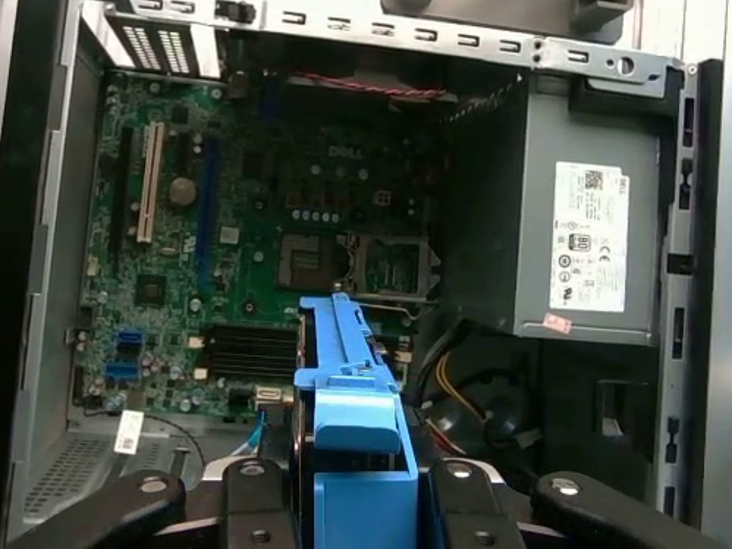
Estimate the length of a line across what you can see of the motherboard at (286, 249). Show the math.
True size ≈ 25.0 cm
Opposite edges: (88, 235), (438, 260)
Size in the image = √((438 − 88)² + (260 − 235)²) = 351 px
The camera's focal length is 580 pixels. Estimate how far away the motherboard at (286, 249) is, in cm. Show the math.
Distance = focal length × true size / size in the image = 580 × 25.0 / 351 = 41.3 cm
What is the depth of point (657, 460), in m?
0.295
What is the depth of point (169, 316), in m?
0.415
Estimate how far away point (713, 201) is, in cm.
29.9
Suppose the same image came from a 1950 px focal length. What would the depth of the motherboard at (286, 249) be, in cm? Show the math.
Distance = focal length × true size / size in the image = 1950 × 25.0 / 351 = 138.9 cm
